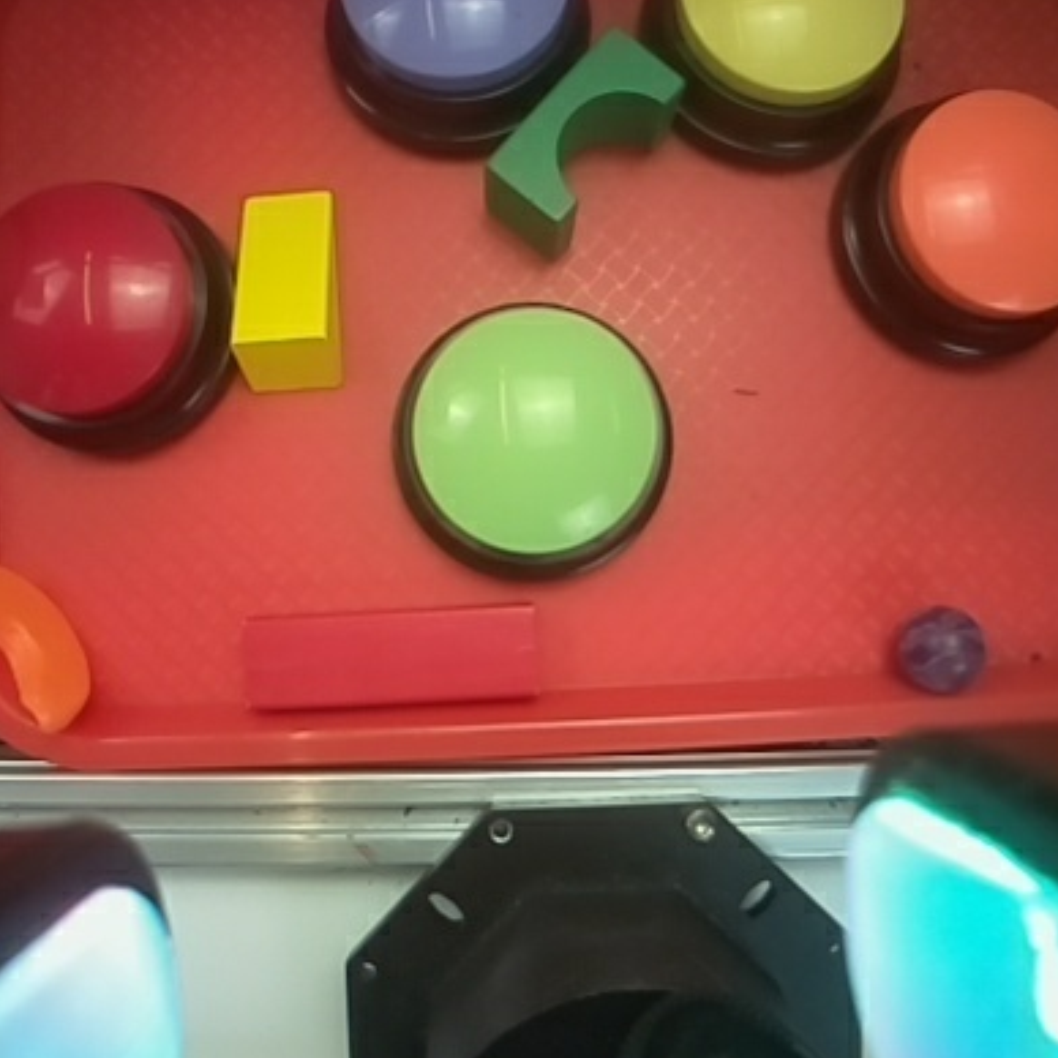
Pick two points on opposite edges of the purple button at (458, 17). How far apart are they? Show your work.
True size: about 8.1 cm
Endpoints: (328, 17), (587, 17)
Apparent size = 587 - 328 = 259 px
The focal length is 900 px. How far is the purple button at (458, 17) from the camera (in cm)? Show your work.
Distance from the camera = focal length * true size / apparent size = 900 * 8.1 / 259 = 28.1 cm
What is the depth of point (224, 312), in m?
0.286
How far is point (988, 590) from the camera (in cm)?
29.8
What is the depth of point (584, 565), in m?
0.289
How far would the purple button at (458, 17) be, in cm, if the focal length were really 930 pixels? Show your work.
Distance from the camera = focal length * true size / apparent size = 930 * 8.1 / 259 = 29.1 cm
